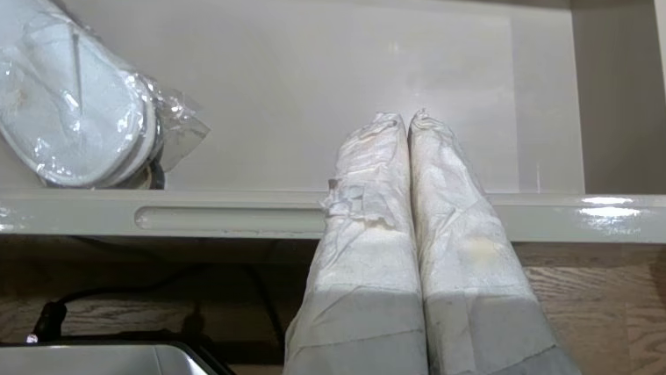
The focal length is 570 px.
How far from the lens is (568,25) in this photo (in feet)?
1.67

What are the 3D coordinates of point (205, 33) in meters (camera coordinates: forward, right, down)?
(0.537, -0.119, -0.146)

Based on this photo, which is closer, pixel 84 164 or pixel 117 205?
pixel 117 205

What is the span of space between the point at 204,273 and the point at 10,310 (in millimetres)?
307

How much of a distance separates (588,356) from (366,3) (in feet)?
2.08

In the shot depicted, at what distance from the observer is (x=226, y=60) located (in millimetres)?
530

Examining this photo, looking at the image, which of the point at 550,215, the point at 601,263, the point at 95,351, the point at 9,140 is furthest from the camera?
the point at 601,263

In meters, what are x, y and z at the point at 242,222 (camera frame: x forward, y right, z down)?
(0.285, -0.044, 0.017)

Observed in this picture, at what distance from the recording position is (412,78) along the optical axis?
1.677ft

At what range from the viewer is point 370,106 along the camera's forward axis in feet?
1.67

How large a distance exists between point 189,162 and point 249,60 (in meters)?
0.11

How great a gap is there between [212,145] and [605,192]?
336 millimetres

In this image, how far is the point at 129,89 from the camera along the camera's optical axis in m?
0.48

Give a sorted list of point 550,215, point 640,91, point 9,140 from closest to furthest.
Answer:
point 550,215 → point 640,91 → point 9,140

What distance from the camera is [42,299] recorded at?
2.962 ft

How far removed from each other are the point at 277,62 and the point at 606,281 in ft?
2.08

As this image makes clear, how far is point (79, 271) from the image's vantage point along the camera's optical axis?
0.91m

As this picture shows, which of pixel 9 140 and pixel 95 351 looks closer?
pixel 9 140

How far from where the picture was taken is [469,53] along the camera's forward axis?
0.51 meters

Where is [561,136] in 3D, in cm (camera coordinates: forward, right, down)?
(49.0, 20.3, -4.5)

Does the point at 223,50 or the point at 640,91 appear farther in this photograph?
the point at 223,50

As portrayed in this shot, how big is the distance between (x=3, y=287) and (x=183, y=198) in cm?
78.0

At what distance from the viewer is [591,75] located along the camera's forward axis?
0.46 m
